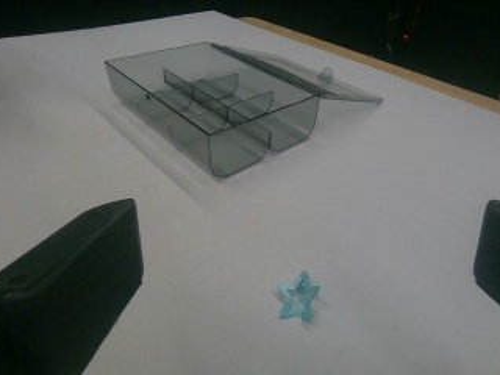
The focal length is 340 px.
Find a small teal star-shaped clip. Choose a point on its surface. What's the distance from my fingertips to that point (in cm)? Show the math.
Where the fingertips would meet: pixel (296, 207), depth ≈ 11.2 cm
Small teal star-shaped clip: pixel (300, 289), depth ≈ 20.1 cm
Ahead = object depth − fingertip depth = 20.1 − 11.2 = 8.9 cm
Right of the fingertips ≈ 0.9 cm
Down from the fingertips ≈ 5.4 cm
Total distance = √(ahead² + right² + down²) = √(8.9² + 0.9² + 5.4²) = 10.4 cm
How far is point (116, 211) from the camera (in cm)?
7.8
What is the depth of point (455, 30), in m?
1.725
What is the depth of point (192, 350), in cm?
16.9
